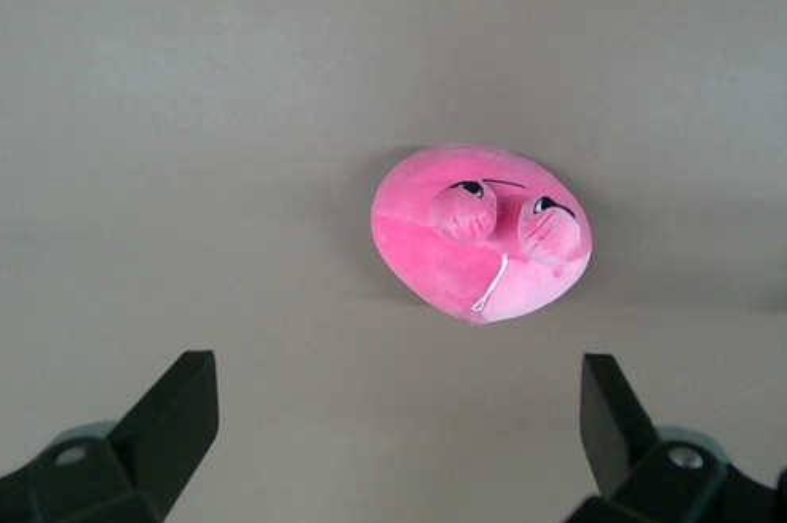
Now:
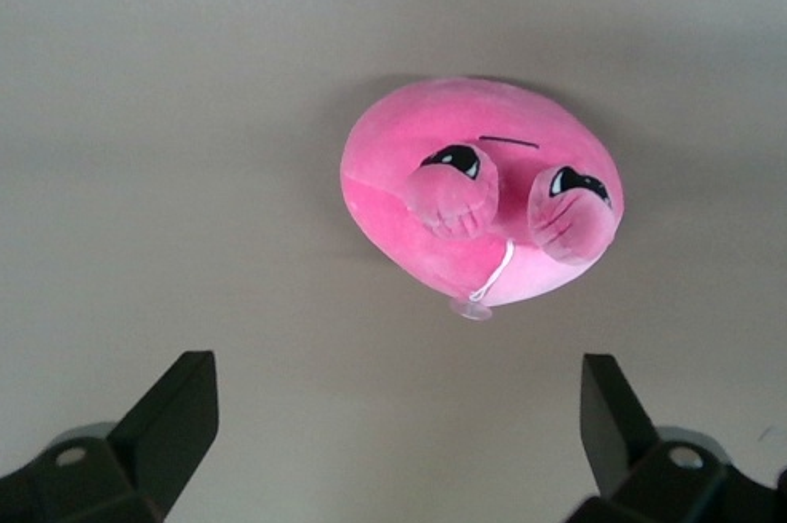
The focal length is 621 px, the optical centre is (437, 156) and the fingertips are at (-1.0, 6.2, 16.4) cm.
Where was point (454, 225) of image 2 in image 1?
[466, 228]
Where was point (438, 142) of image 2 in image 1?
[451, 181]
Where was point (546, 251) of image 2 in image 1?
[532, 256]
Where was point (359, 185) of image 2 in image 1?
[388, 219]
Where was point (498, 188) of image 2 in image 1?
[496, 211]
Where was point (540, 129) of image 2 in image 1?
[527, 176]
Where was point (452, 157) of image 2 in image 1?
[464, 185]
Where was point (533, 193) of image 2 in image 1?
[522, 214]
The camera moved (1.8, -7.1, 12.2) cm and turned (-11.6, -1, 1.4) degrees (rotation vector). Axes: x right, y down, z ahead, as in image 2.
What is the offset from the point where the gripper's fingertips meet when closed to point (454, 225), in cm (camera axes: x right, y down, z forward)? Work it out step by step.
Same point in image 1: (466, 228)
Lens distortion: small
With the camera's turn undone = (466, 228) rotated by (11.6, 1, -1.4) degrees = (477, 101)
Shift in y = 101 - 225 = -124 px
Pixels from centre = 101 - 156 = -55 px
Depth = (focal length × move down - pixels from centre × move ahead) / shift = (621 × (-7.1) - (-55) × 12.2) / (-124) = (-4409.1 - (-671)) / (-124) = -3738.1 / (-124) = 30.1 cm
Right of the camera = (x - centre x) × depth / focal length = (454 - 437) × 30.1 / 621 = 0.8 cm
Down from the camera = (y - centre y) × depth / focal length = (225 - 156) × 30.1 / 621 = 3.3 cm
From the fingertips = (right, down, depth) - fingertips = (0.8, 3.3, 30.1) - (-1.0, 6.2, 16.4) = (1.8, -2.9, 13.7) cm
If I closed now, would that point be between the fingertips? no
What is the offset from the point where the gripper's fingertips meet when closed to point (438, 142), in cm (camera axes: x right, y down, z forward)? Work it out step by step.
Same point in image 1: (451, 181)
Lens distortion: small
With the camera's turn undone = (451, 181) rotated by (11.6, 1, -1.4) degrees = (461, 54)
Shift in y = 54 - 142 = -88 px
Pixels from centre = 54 - 156 = -102 px
Depth = (focal length × move down - pixels from centre × move ahead) / shift = (621 × (-7.1) - (-102) × 12.2) / (-88) = (-4409.1 - (-1244.4)) / (-88) = -3164.7 / (-88) = 36.0 cm
Right of the camera = (x - centre x) × depth / focal length = (438 - 437) × 36.0 / 621 = 0.1 cm
Down from the camera = (y - centre y) × depth / focal length = (142 - 156) × 36.0 / 621 = -0.8 cm
From the fingertips = (right, down, depth) - fingertips = (0.1, -0.8, 36.0) - (-1.0, 6.2, 16.4) = (1.1, -7.0, 19.6) cm
If I closed now, would that point be between the fingertips? no
